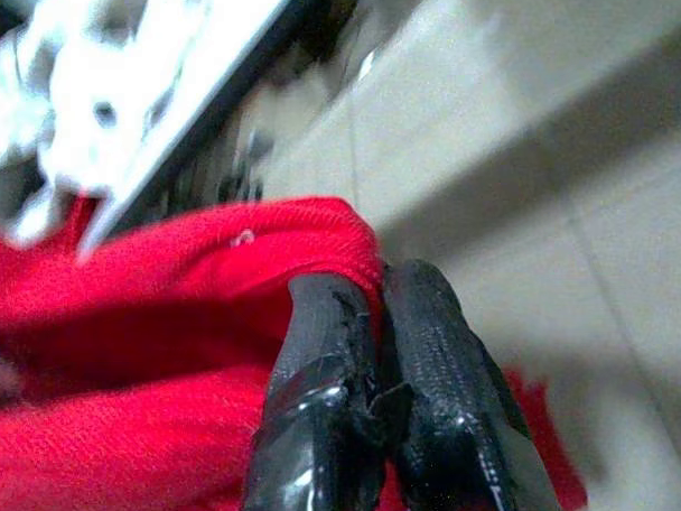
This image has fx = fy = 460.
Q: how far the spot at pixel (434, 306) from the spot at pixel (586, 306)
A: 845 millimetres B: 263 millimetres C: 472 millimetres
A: A
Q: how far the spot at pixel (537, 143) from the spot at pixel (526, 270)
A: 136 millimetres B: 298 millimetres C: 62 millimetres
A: B
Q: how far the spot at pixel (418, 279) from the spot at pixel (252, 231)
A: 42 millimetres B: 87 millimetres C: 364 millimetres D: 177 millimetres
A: A
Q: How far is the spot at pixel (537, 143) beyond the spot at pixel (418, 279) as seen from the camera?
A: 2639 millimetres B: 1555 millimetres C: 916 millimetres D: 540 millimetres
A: C
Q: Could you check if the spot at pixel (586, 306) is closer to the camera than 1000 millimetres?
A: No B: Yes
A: B
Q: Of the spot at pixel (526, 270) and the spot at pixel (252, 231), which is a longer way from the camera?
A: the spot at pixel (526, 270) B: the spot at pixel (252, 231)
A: A
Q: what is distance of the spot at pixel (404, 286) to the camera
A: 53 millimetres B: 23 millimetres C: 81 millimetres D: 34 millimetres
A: C
